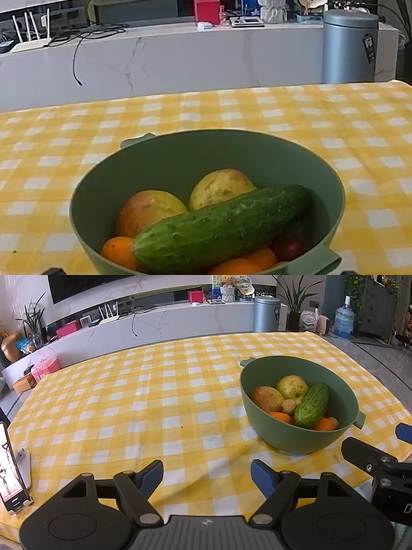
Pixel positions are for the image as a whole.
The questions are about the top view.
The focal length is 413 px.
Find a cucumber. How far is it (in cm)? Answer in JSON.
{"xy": [222, 229], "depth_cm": 25.2}
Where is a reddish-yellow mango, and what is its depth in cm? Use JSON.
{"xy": [149, 210], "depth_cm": 31.1}
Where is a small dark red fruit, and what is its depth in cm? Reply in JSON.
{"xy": [290, 246], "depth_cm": 30.2}
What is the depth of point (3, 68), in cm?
173.5
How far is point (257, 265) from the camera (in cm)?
26.6
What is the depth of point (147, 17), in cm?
196.0
